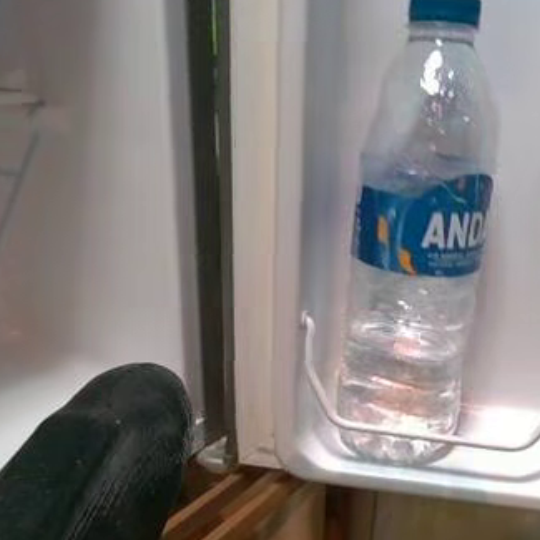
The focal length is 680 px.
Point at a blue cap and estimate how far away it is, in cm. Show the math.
Position in the image: (457, 9)
Edge pixels: (409, 5), (479, 11)
Apparent span = √((479 - 409)² + (11 - 5)²) = 70 px
Physical span ≈ 2.9 cm
Distance from the camera = focal length × physical span / apparent span = 680 × 2.9 / 70 = 28.2 cm
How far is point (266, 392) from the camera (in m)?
0.380
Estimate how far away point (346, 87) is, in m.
0.322
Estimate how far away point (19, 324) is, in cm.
45.4
